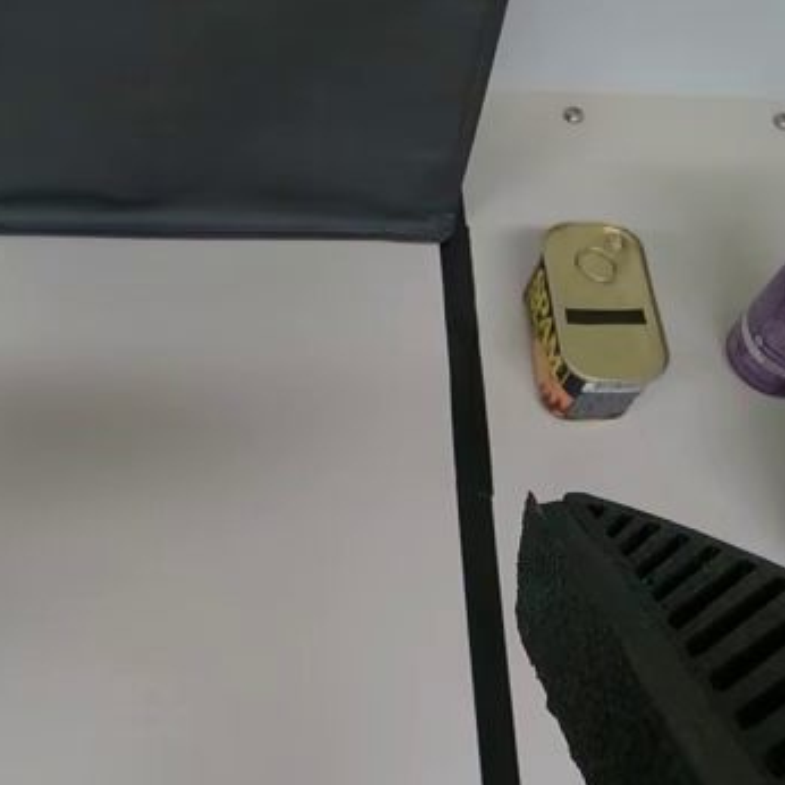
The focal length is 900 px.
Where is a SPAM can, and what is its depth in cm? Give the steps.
Pixel: (597, 327)
Edges: (573, 222), (612, 416)
Size in the image = √((612 − 573)² + (416 − 222)²) = 198 px
Real size ≈ 10.9 cm
Distance = focal length × real size / size in the image = 900 × 10.9 / 198 = 49.5 cm
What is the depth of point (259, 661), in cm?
43.4
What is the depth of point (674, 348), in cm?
51.2
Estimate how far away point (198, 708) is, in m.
0.423
